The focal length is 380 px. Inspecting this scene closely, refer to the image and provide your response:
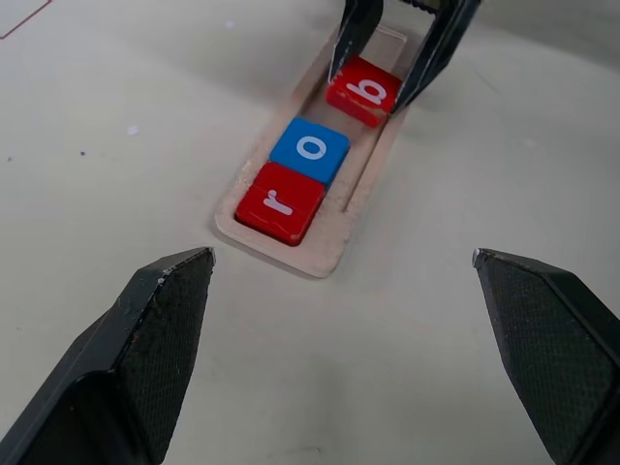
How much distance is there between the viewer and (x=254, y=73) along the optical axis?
0.706ft

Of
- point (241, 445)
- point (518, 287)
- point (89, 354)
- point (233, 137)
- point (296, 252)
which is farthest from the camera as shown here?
point (233, 137)

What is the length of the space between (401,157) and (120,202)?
138 millimetres

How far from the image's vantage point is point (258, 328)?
0.16 m

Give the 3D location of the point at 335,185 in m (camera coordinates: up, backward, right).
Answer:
(0.024, -0.184, 0.012)

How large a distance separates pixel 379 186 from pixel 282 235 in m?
0.06

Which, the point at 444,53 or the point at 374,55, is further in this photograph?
the point at 374,55

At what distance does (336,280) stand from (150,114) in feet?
0.42

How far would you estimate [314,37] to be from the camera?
230 millimetres

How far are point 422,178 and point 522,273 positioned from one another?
11.9 centimetres

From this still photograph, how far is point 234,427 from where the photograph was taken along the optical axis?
5.49 inches

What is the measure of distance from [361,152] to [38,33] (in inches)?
7.45

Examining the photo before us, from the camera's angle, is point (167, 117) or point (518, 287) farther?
point (167, 117)

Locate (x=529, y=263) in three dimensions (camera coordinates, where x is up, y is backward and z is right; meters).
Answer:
(-0.006, -0.083, 0.048)

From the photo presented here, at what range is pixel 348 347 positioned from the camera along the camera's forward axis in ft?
0.51

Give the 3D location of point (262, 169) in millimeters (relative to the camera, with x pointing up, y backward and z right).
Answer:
(30, -177, -22)

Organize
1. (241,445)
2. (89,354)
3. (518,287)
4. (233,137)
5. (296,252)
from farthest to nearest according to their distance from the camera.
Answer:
(233,137)
(296,252)
(241,445)
(518,287)
(89,354)

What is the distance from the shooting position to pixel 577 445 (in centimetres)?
6.4

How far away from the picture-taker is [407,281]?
0.17 meters

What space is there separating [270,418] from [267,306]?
43mm

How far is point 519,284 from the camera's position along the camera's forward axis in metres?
0.08

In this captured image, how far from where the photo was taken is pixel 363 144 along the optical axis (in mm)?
195

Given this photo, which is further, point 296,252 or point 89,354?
point 296,252
